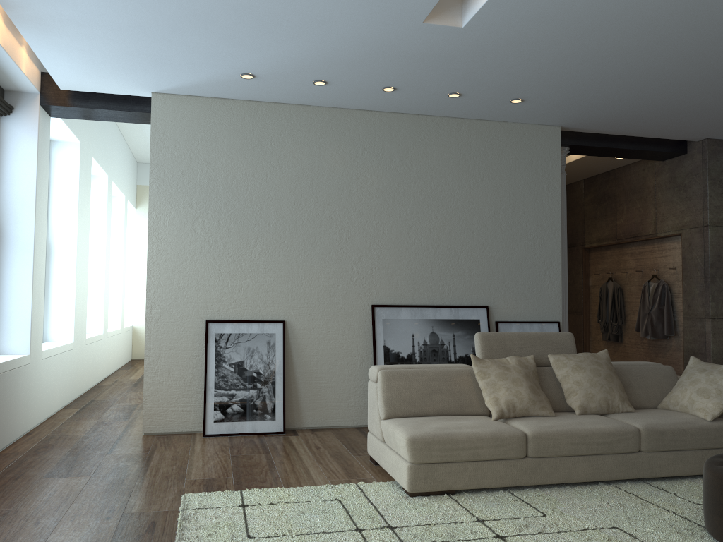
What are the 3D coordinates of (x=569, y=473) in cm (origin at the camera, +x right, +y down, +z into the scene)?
(129, 125, 387)

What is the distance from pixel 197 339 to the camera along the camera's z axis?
5524mm

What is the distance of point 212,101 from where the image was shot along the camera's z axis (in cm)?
566

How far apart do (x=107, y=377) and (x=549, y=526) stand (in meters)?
7.83

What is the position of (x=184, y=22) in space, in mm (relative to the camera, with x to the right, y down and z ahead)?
(-1171, -1648, 4146)

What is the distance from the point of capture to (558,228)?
640 centimetres

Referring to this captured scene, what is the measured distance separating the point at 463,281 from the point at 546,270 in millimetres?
911

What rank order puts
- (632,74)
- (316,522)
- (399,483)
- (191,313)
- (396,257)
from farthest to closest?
(396,257)
(191,313)
(632,74)
(399,483)
(316,522)

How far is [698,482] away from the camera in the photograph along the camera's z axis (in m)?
4.00

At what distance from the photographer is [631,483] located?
396cm

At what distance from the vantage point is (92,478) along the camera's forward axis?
4038mm

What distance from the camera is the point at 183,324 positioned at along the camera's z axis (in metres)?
5.50

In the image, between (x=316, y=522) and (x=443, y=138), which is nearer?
(x=316, y=522)

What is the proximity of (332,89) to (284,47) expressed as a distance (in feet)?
3.09

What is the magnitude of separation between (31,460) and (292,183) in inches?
121

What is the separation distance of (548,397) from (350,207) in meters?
2.54

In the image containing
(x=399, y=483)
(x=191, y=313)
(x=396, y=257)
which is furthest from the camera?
(x=396, y=257)

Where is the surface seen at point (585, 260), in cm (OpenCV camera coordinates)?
(327, -16, 914)

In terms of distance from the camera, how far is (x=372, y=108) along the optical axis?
593cm

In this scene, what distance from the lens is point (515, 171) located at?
6.32 metres

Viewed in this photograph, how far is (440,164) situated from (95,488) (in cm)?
409

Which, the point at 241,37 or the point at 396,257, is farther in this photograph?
the point at 396,257

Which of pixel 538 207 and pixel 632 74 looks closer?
pixel 632 74
